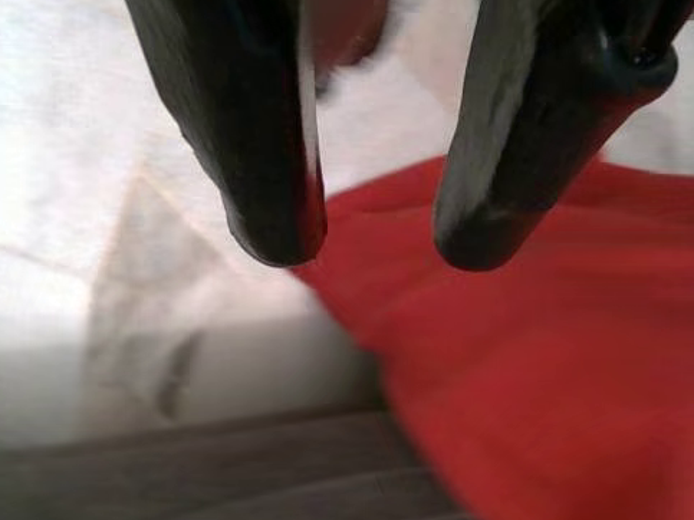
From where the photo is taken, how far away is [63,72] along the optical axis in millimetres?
588

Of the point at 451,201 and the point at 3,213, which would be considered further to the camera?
the point at 3,213

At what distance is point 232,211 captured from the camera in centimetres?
8.2

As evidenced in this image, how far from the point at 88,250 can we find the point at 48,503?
1.173 ft

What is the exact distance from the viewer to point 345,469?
284 mm

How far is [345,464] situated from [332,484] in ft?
0.06

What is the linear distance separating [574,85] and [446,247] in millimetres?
43

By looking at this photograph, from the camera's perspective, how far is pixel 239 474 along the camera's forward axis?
29.5 centimetres

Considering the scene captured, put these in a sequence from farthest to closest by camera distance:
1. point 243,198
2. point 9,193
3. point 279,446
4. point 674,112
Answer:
point 674,112
point 9,193
point 279,446
point 243,198

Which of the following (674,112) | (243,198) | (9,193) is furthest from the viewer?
(674,112)

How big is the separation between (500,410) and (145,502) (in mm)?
186

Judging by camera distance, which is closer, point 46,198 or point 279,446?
point 279,446

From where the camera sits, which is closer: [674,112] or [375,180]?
[375,180]

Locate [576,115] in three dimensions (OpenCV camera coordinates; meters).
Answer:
(0.025, -0.016, 0.061)

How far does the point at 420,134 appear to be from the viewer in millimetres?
638

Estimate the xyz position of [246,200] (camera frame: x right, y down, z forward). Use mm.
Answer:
(-13, -8, 75)

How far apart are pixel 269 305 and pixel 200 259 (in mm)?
88

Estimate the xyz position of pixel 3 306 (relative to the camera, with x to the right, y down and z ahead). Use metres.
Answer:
(-0.349, 0.048, 0.592)

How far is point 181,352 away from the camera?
0.62 m

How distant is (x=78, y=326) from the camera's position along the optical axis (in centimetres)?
60.3

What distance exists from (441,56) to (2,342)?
558 mm

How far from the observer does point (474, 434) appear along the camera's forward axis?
0.692 feet

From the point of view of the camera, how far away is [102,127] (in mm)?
596
